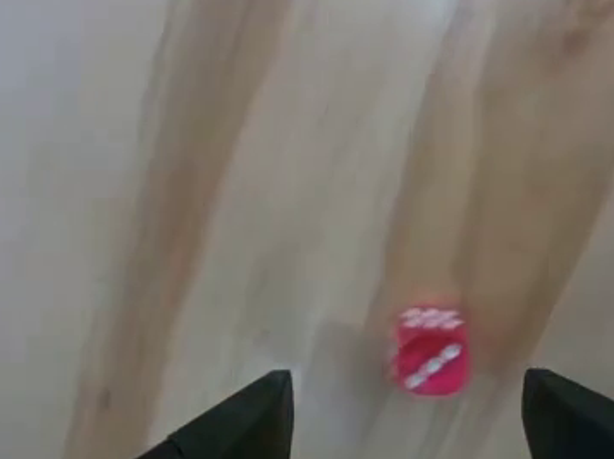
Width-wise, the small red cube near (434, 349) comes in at 1.5cm.
